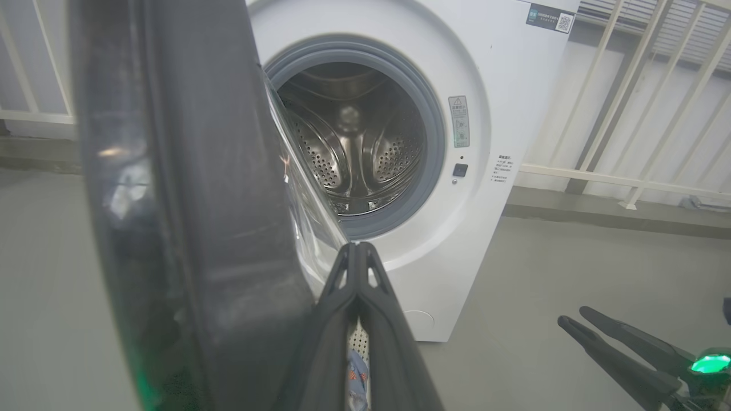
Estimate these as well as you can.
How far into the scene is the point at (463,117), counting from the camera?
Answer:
16.8in.
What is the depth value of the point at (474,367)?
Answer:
25.1in.
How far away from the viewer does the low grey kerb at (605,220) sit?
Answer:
52.0in.
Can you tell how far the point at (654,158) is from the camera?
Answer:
48.8in.
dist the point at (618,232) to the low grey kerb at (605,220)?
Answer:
2.9in.
